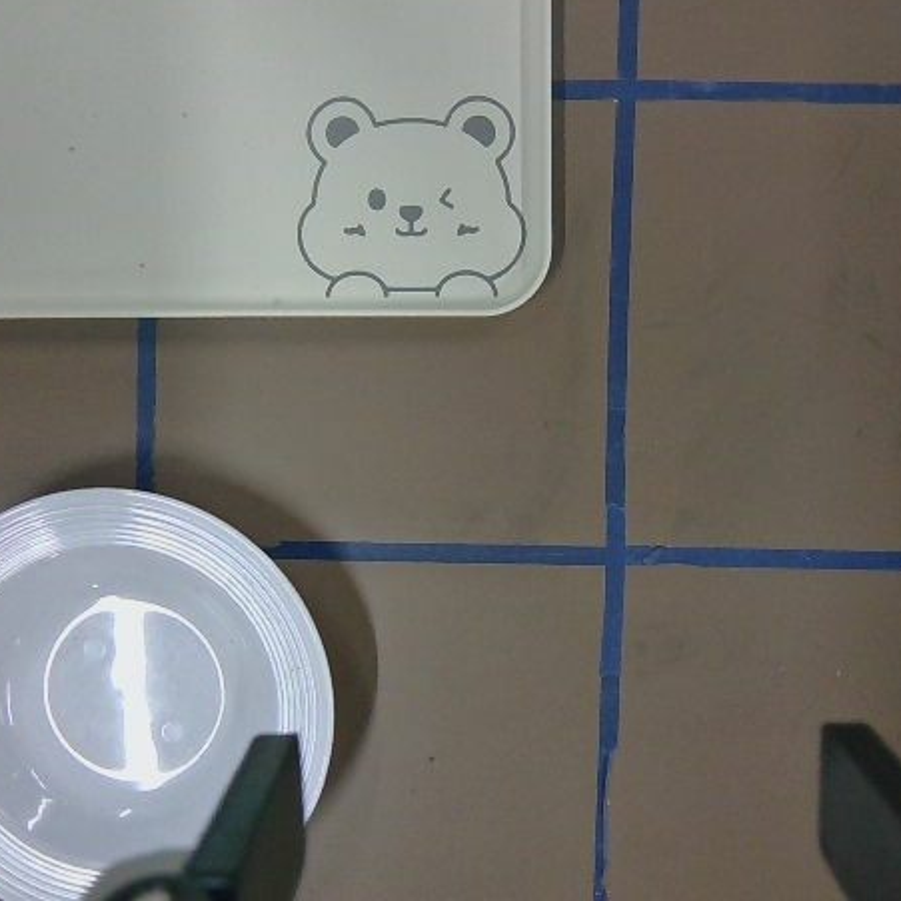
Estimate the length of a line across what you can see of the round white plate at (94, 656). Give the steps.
Physical size ≈ 19.2 cm
Opposite edges: (36, 500), (162, 854)
Size in pixels = √((162 - 36)² + (854 - 500)²) = 376 px
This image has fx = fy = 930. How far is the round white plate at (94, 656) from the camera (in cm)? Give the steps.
Distance = focal length × physical size / size in pixels = 930 × 19.2 / 376 = 47.5 cm
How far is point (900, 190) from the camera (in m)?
0.471
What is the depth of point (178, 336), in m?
0.480
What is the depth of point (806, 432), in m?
0.477
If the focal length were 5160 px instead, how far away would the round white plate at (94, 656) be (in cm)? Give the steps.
Distance = focal length × physical size / size in pixels = 5160 × 19.2 / 376 = 263.5 cm
